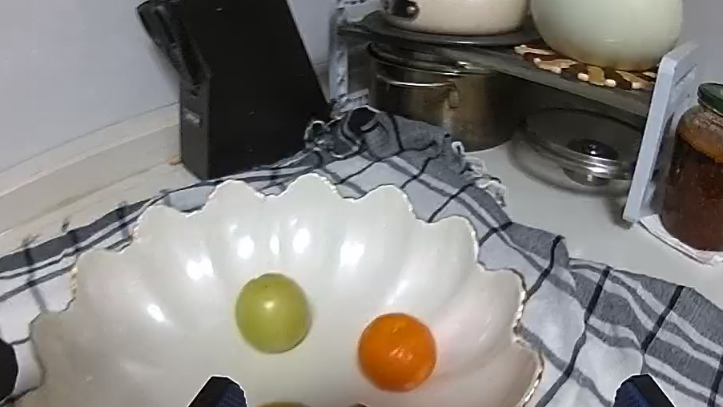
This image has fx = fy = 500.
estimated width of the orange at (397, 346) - 4 centimeters.
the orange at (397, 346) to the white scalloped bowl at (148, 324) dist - 17 centimeters.
